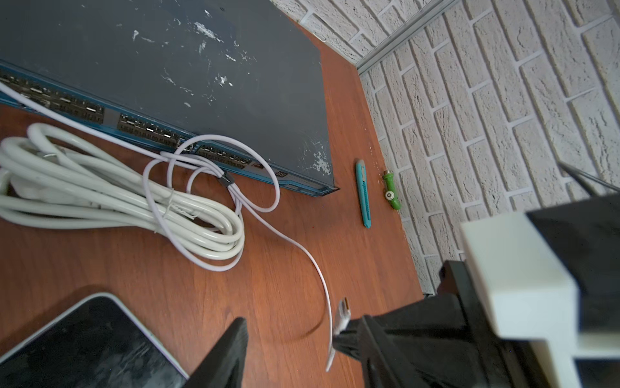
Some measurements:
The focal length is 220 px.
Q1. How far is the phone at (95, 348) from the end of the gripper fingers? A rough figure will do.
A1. 17 centimetres

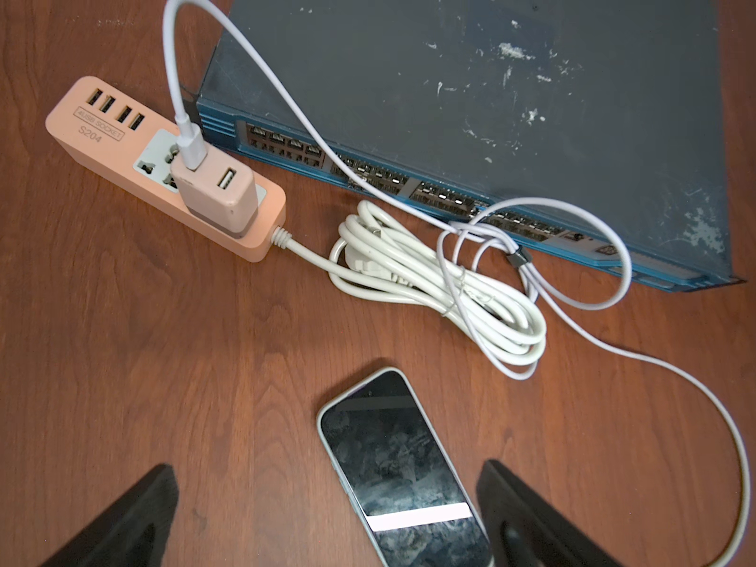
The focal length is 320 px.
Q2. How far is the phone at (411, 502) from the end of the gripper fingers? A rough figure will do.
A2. 16 centimetres

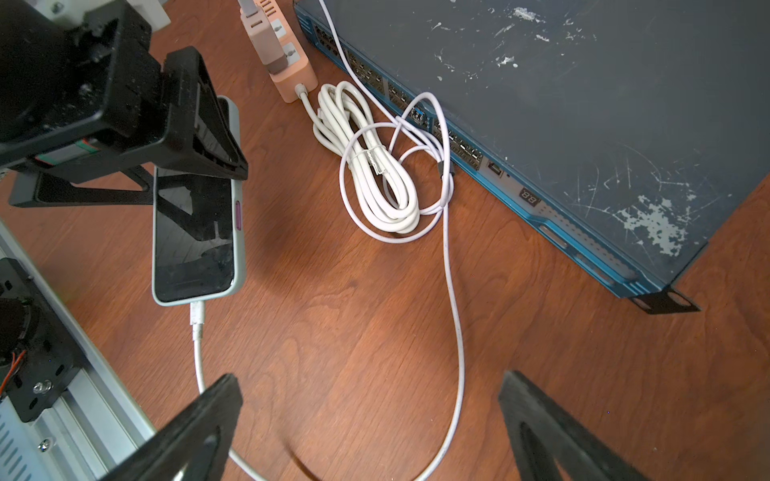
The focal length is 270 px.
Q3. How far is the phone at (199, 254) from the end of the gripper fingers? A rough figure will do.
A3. 17 centimetres

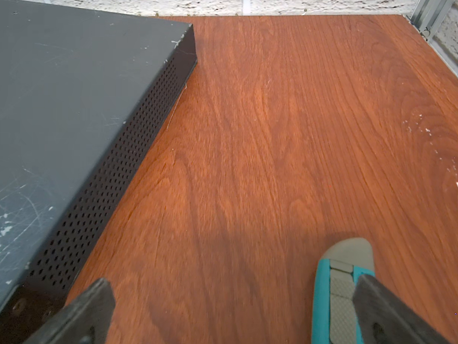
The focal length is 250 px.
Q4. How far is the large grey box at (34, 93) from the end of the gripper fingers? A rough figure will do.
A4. 21 centimetres

